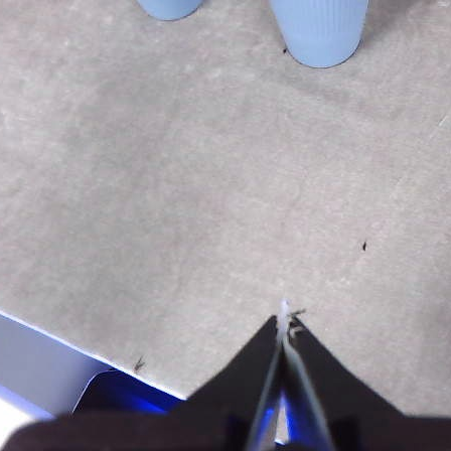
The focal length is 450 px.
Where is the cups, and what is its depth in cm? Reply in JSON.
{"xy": [319, 30], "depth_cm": 28.7}
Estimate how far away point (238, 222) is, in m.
0.312
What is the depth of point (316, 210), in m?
0.306
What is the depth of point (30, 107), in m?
0.363
